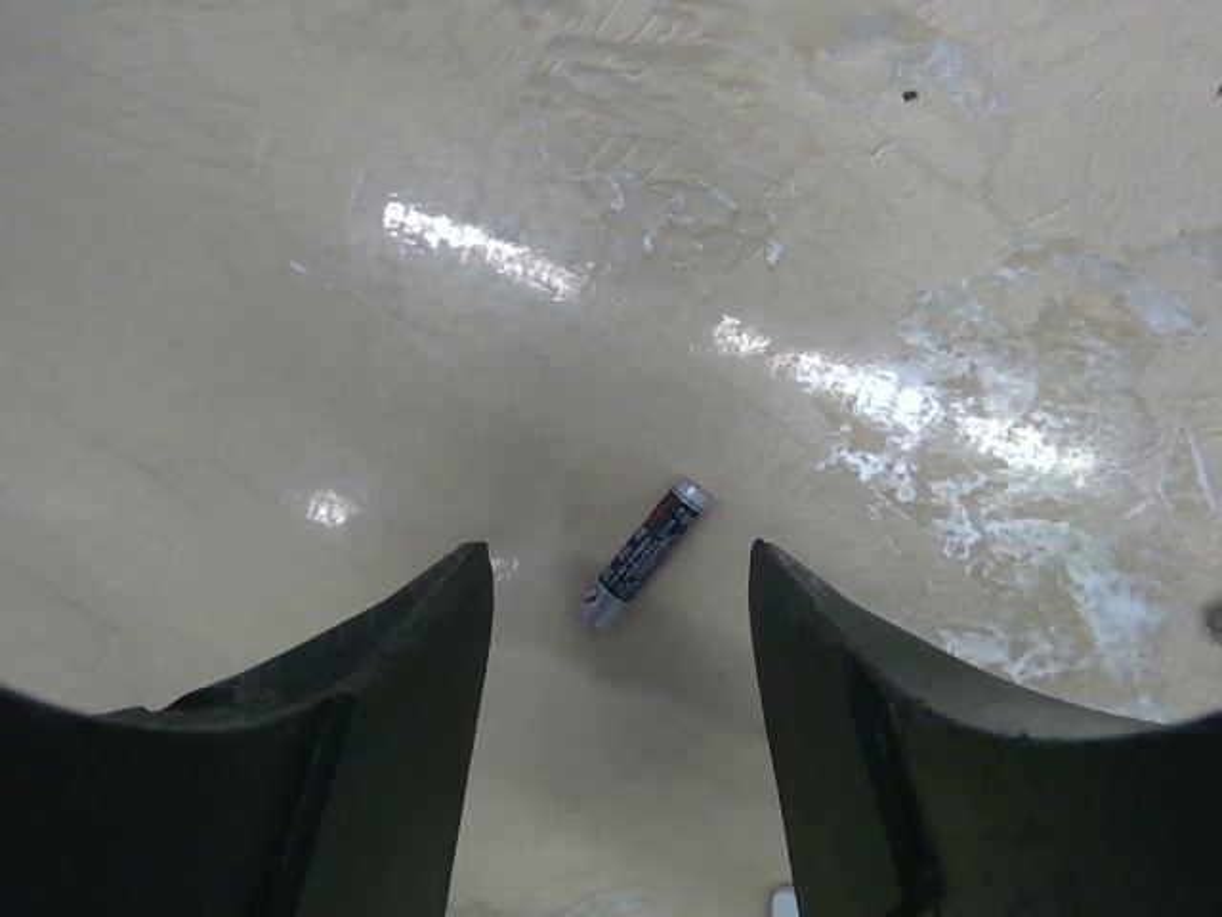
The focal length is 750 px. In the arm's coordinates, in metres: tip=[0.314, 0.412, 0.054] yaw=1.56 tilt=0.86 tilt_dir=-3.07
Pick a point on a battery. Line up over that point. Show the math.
Battery: pixel (684, 501)
Where the gripper would land: (635, 540)
Offset right in the image ≈ 0.012 m
Offset up in the image ≈ 0.009 m
Image right, in the arm's axes = (cos(yaw), sin(yaw)) = (cos(1.56), sin(1.56)) = (0.011, 1.000)
Image up, in the arm's axes = (-sin(yaw), cos(yaw)) = (-1.000, 0.011)
Move = offset right * image right + offset up * image up = 0.012 * (0.011, 1.000) + 0.009 * (-1.000, 0.011) = (-0.009, 0.012) m
Goal = tip + move = (0.314, 0.412) + (-0.009, 0.012) = (0.305, 0.424) m
Length of the move = sqrt((-0.009)^2 + 0.012^2) = 0.015 m
Lined up to begin with (within 0.02 m)? 0.015 < 0.02, so yes
